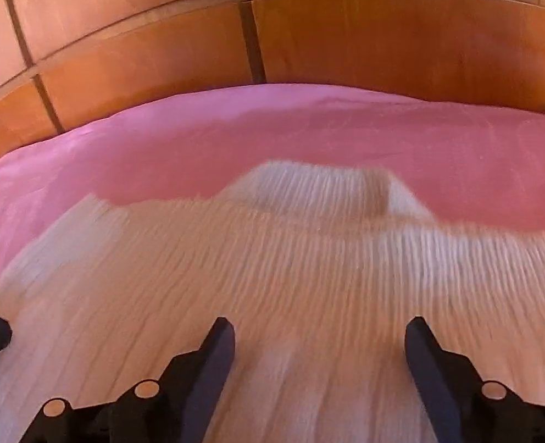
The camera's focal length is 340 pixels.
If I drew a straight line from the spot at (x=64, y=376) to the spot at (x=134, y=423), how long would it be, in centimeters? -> Around 9.9 centimeters.
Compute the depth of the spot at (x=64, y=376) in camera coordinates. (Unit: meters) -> It's about 0.129 meters away.
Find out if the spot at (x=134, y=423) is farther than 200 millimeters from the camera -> no
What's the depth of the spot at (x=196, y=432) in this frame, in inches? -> The depth is 2.9 inches.
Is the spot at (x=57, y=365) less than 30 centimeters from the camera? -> yes
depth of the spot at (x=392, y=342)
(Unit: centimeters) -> I'd say 12.3 centimeters.
